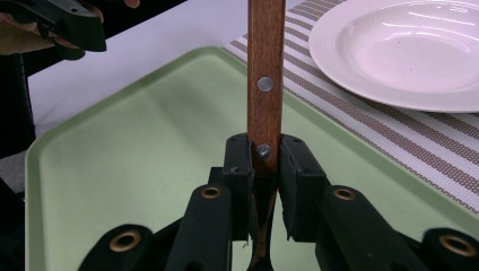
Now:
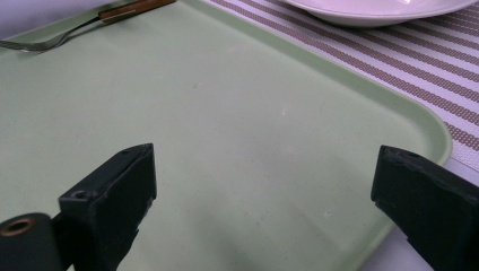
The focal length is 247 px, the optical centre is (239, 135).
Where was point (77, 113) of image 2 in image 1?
[137, 201]
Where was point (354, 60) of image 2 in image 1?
[410, 145]
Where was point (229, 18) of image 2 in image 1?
hidden
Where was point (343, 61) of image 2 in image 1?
[398, 146]
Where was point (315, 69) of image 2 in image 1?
[367, 160]
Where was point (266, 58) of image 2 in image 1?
[312, 141]
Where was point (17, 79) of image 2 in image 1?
[86, 157]
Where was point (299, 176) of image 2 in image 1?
out of view
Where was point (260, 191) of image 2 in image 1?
out of view
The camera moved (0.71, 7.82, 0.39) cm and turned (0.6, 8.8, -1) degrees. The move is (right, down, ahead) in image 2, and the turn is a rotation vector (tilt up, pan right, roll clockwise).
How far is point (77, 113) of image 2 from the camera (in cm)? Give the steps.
In image 1: (137, 201)
Lens distortion: small
Corrected for the turn = (137, 201) rotated by (-0.6, -8.8, 1) degrees = (87, 207)
Shift in y = 207 - 113 = 94 px
Pixels from centre = 207 - 135 = 72 px
Depth = (focal length · move down - pixels from centre · move ahead) / shift = (247 · 7.82 - 72 · 0.39) / 94 = (1931.54 - 28.08) / 94 = 1903.46 / 94 = 20.2 cm
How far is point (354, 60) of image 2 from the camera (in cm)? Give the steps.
In image 1: (410, 145)
Lens distortion: small
Corrected for the turn = (410, 145) rotated by (-0.6, -8.8, 1) degrees = (359, 149)
Shift in y = 149 - 60 = 89 px
Pixels from centre = 149 - 135 = 14 px
Depth = (focal length · move down - pixels from centre · move ahead) / shift = (247 · 7.82 - 14 · 0.39) / 89 = (1931.54 - 5.46) / 89 = 1926.08 / 89 = 21.6 cm
